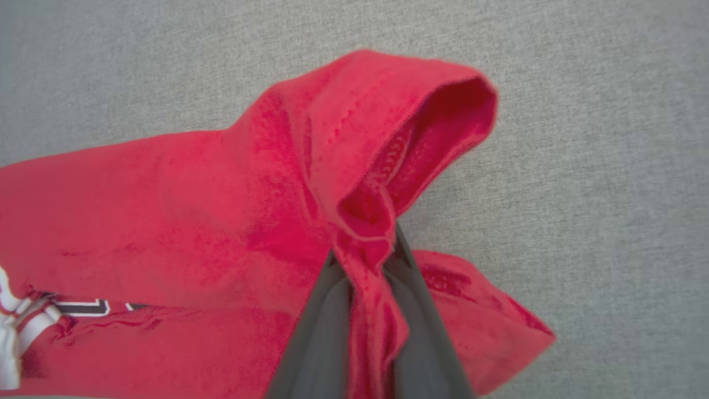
what is distance between the garment near (172, 212) and point (59, 381)
Answer:
14.0 centimeters.
what is distance between point (645, 277) and point (90, 190)
Answer:
29.1 centimeters.
what is distance between point (667, 311) and point (471, 231)
Answer:
8.6 centimeters.
what is distance between point (634, 231) and point (655, 266)
Answer:
1.7 centimeters.
